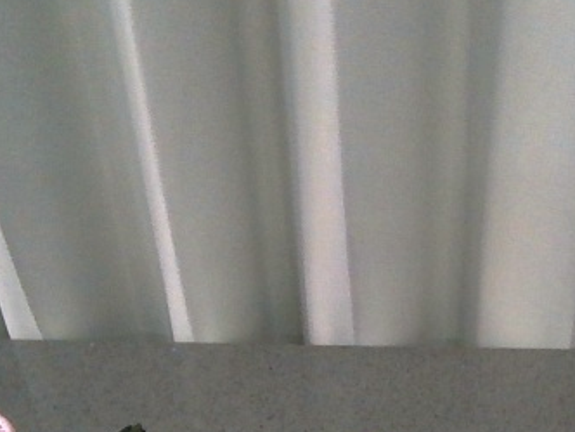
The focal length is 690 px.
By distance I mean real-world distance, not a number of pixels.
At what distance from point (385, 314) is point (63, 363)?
11.87 inches

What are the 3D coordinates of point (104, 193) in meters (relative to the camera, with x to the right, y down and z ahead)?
(-0.165, -0.019, 0.660)

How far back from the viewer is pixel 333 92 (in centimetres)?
54.0

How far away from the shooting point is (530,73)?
521 millimetres

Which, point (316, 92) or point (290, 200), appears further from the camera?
point (290, 200)

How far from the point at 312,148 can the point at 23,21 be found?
247 millimetres

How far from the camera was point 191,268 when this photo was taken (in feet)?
2.086

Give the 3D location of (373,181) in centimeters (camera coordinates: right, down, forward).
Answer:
(7.2, -2.8, 57.7)

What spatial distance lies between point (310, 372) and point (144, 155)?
233mm

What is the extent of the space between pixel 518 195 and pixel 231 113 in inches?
9.82

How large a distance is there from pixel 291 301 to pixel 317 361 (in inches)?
2.99

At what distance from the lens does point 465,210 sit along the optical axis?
2.018ft

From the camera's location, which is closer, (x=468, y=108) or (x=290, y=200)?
(x=468, y=108)

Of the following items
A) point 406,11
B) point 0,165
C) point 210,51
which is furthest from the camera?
point 0,165

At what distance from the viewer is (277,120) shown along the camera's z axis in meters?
0.606

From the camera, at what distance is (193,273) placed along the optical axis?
0.639 meters

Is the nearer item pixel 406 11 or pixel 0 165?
pixel 406 11

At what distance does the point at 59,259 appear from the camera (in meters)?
0.670

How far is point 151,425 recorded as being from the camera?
558mm

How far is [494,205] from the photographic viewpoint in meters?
0.584

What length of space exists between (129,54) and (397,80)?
0.207 metres

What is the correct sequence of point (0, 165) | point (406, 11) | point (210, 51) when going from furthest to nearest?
point (0, 165) > point (210, 51) > point (406, 11)

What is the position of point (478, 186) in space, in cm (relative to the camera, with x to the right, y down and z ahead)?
(16.6, -2.6, 59.2)
